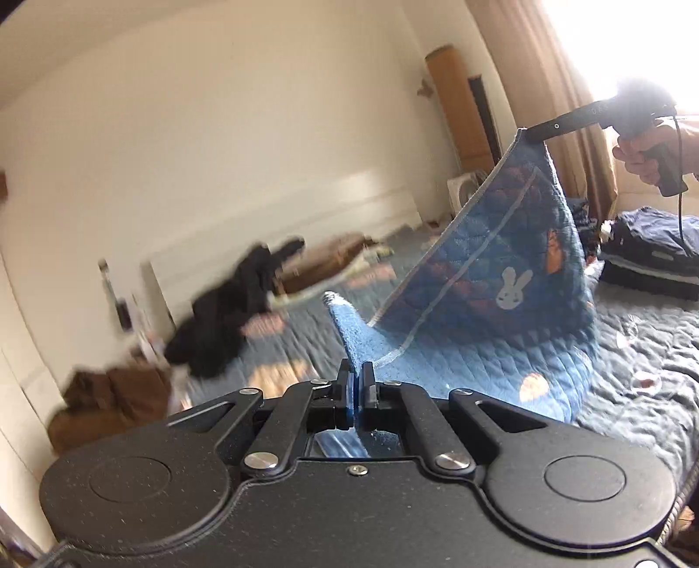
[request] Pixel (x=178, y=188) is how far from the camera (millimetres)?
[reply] Approx. 1675 millimetres.
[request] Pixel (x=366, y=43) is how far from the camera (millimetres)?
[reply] Approx. 1937 millimetres.
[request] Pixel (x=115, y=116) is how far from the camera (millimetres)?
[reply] Approx. 1410 millimetres.
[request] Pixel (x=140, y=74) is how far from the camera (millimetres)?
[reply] Approx. 1406 millimetres.
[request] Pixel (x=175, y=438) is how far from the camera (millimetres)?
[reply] Approx. 61 millimetres.
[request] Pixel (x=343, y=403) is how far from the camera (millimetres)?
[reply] Approx. 103 millimetres.
